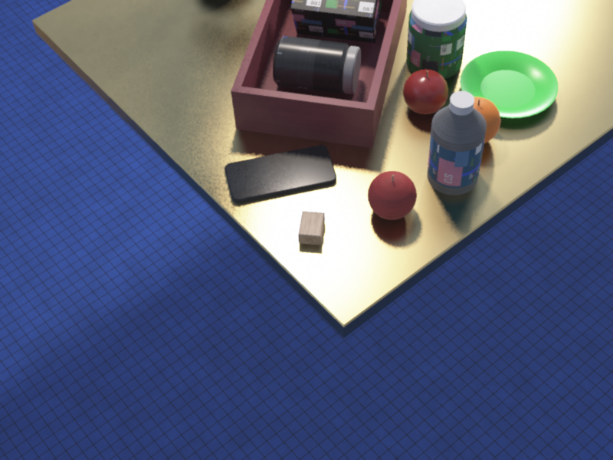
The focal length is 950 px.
Tell me the distance from the viewpoint to the block located at (311, 228). Give it in m. Round it. Tell me briefly.
About 1.2 m.
Are the camera and the jar located at (316, 65) less than 2.7 m apart? True or false?
True
Quick one: depth of the phone located at (280, 174)? Give it in m. Round it. Answer in a sentence.
I'd estimate 1.3 m.
Can you tell how far pixel (324, 206) is from the camera? Give it in m. Round it. Tell me briefly.
Close to 1.3 m.
Could you check which is nearer to the camera, pixel (556, 84) or pixel (516, 401)? Answer in a sentence.
Pretty sure it's pixel (556, 84).
